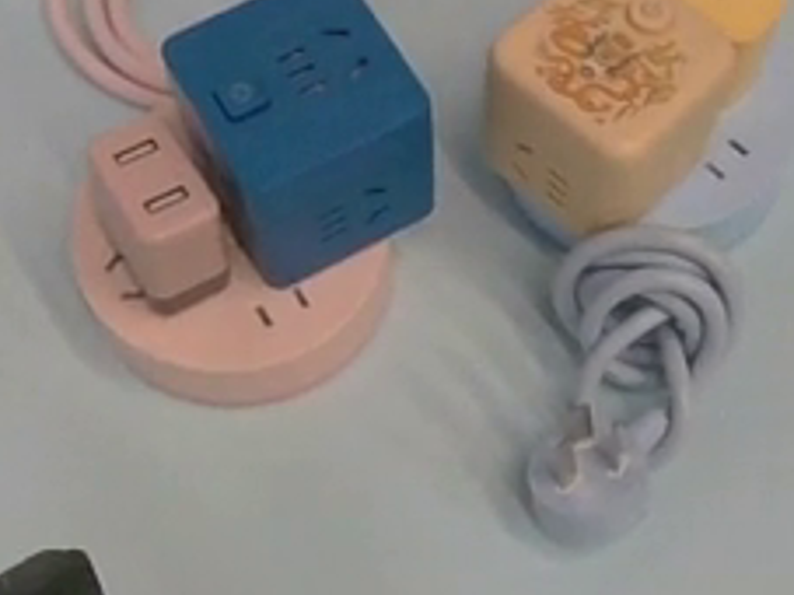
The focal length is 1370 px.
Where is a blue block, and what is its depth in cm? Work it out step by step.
Position in the image: (313, 110)
Endpoints: (214, 167), (415, 76)
Apparent size = √((415 - 214)² + (167 - 76)²) = 221 px
Real size ≈ 6.1 cm
Depth = focal length × real size / apparent size = 1370 × 6.1 / 221 = 37.8 cm
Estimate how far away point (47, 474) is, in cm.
42.7
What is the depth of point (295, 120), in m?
0.379
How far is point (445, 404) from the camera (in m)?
0.441
